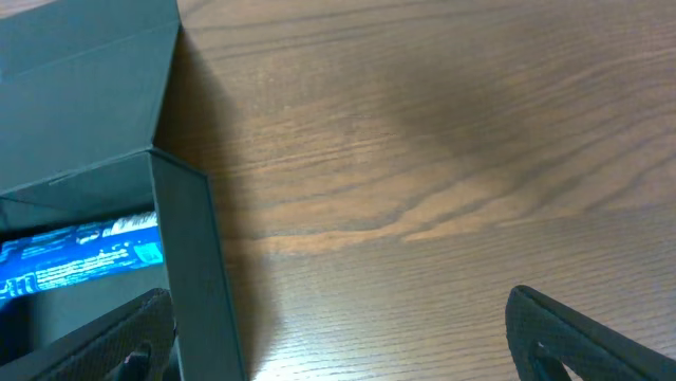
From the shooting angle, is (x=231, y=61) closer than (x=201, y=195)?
No

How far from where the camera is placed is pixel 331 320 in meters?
0.273

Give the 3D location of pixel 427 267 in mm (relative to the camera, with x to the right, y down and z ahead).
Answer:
(73, 62, 272)

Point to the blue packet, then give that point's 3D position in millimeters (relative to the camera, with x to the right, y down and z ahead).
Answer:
(78,259), at (-197, 54, 261)

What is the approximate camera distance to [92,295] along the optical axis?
0.301 m

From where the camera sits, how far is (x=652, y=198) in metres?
0.262

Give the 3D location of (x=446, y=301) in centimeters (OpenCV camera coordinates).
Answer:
(8.7, 8.7, 26.5)

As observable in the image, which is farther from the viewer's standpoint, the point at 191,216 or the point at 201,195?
the point at 201,195

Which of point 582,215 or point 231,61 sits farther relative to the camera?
point 231,61

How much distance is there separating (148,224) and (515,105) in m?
0.312

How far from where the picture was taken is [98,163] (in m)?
0.222

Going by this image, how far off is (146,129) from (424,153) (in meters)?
0.212

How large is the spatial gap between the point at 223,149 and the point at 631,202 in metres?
0.338

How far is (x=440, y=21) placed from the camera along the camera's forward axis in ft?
1.023

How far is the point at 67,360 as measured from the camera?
0.209 feet

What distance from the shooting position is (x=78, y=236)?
26.3 centimetres

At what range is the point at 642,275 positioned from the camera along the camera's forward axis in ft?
0.827

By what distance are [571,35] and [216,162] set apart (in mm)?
333
